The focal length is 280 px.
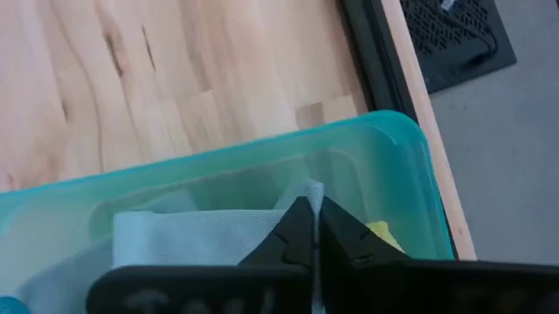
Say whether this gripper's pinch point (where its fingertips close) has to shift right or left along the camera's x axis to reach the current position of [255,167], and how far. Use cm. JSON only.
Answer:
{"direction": "left", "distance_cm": 2.5}

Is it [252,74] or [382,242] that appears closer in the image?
[382,242]

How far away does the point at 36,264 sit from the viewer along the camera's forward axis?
15.5 cm

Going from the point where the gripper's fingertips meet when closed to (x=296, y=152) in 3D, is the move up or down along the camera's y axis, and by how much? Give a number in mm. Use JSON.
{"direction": "up", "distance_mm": 22}

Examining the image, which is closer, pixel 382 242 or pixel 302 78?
pixel 382 242

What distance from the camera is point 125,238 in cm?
12.0

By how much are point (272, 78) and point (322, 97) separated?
1.35 inches

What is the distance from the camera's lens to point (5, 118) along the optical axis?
16.0 centimetres

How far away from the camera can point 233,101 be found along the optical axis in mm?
175

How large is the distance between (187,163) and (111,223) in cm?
5.4

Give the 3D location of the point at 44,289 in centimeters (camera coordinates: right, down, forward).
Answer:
(-12.9, 7.2, 15.3)

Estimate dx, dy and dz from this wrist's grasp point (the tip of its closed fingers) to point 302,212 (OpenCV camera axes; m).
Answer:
(-0.003, -0.002, -0.021)

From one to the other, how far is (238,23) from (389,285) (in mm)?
177

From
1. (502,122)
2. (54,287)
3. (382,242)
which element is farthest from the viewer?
(502,122)

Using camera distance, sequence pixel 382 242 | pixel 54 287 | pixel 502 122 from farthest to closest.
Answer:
pixel 502 122
pixel 54 287
pixel 382 242

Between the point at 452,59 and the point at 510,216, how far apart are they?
0.906 meters

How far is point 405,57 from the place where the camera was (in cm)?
17.4

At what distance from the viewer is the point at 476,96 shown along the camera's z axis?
1072mm

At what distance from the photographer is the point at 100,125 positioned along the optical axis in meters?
0.165

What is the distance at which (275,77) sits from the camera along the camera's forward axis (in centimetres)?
17.9

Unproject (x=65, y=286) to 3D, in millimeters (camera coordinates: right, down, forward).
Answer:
(-118, 71, 154)

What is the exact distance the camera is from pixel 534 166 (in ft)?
3.535

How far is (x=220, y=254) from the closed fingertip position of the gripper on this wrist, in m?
0.039

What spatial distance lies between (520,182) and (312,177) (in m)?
1.264

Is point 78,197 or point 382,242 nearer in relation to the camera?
point 382,242

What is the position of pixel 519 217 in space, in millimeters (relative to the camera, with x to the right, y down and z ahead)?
(902, 224, 1056)

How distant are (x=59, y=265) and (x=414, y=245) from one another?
0.667 feet
